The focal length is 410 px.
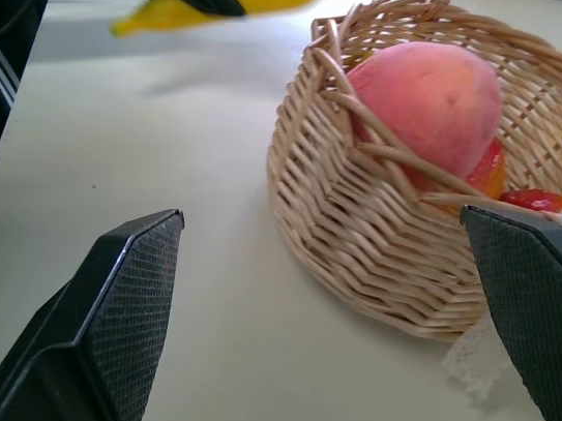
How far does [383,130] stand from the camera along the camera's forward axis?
0.157m

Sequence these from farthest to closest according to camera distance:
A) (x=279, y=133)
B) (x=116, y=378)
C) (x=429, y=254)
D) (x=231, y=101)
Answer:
(x=231, y=101), (x=279, y=133), (x=429, y=254), (x=116, y=378)

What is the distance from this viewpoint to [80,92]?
30.0cm

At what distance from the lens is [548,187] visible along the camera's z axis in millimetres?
259

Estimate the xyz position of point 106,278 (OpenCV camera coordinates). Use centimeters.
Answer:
(-2.7, 1.1, 6.4)

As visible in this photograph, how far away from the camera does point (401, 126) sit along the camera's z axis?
168mm

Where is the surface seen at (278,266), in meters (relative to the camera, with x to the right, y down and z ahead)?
(-0.001, 0.031, 0.227)

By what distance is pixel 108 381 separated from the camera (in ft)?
0.203

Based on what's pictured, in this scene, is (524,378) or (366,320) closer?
(524,378)

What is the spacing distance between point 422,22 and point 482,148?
12.2 centimetres

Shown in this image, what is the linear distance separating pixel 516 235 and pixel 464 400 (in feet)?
0.494

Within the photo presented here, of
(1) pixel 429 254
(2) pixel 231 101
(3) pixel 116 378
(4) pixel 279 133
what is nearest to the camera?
(3) pixel 116 378

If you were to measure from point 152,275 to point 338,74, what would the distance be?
0.420 feet

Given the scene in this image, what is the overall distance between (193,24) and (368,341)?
235 mm

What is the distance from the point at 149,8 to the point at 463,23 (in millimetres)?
207

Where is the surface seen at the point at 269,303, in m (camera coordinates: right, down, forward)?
(-0.006, 0.048, 0.212)

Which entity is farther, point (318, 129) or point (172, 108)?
point (172, 108)

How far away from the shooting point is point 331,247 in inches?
7.93

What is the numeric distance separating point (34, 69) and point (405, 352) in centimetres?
32.5

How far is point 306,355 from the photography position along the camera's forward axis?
0.198 meters

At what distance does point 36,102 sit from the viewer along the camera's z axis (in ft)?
0.943

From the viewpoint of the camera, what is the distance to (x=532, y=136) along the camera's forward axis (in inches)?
10.68
